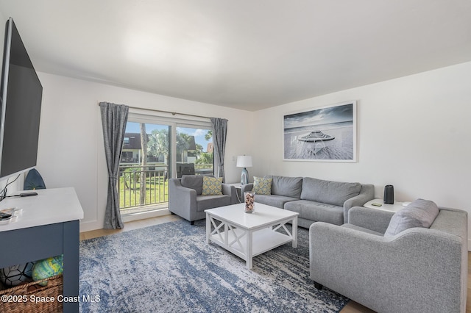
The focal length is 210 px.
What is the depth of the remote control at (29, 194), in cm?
179.5
